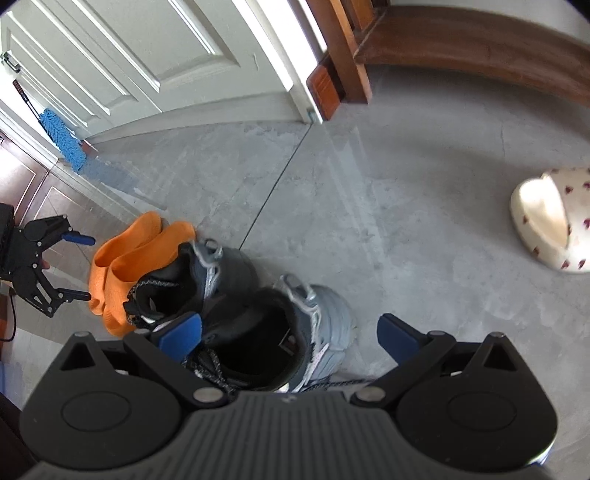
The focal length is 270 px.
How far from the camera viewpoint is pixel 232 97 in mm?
432

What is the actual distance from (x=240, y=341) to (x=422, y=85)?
1.569 ft

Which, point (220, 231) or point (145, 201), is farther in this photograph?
point (145, 201)

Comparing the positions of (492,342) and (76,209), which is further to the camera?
(76,209)

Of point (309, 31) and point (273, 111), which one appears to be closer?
point (309, 31)

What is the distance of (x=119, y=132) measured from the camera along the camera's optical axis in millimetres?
891

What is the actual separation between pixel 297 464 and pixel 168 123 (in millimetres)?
819

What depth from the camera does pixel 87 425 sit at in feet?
0.12

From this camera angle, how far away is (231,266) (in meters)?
0.30

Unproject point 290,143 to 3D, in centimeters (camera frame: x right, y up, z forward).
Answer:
(0.0, 17.4, 43.1)

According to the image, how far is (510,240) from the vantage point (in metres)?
0.23

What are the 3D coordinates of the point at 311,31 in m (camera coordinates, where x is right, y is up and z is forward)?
(0.031, 0.331, 0.322)

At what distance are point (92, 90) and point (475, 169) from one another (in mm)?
961

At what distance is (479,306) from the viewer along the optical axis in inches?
8.71

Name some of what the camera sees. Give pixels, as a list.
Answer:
- heart-print slipper (553,218)

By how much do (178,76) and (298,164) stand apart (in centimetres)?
30.7

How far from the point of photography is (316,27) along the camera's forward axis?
12.47 inches

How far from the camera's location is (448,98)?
1.121ft
